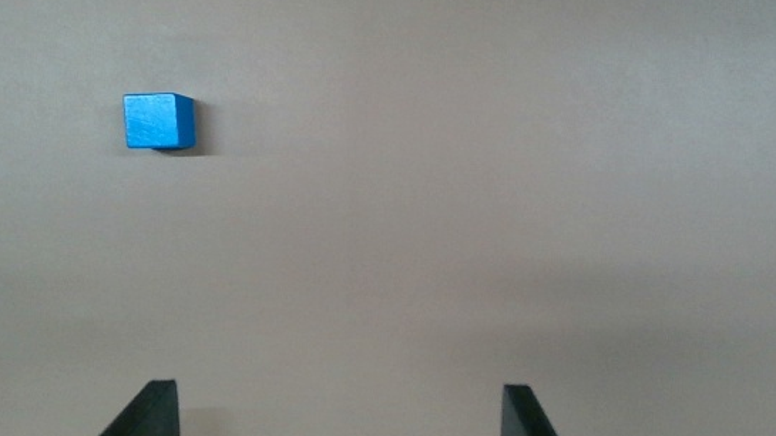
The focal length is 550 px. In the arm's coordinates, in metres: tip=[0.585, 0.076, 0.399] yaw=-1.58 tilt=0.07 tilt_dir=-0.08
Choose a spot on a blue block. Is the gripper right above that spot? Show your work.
Blue block: at (158, 117)
Where the gripper would land: (366, 236)
Error right in the picture ≈ -0.187 m
Error up in the picture ≈ 0.119 m
Picture right, in the arm's axes = (cos(yaw), sin(yaw)) = (cos(-1.58), sin(-1.58)) = (-0.009, -1.000)
Picture up, in the arm's axes = (-sin(yaw), cos(yaw)) = (1.000, -0.009)
Move = error right × picture right + error up × picture up = -0.187 × (-0.009, -1.000) + 0.119 × (1.000, -0.009) = (0.121, 0.186) m
Goal = tip + move = (0.585, 0.076) + (0.121, 0.186) = (0.706, 0.262) m
Distance to move = √(0.121² + 0.186²) = 0.222 m
Lined up (within 0.02 m)? 0.222 ≥ 0.02, so no
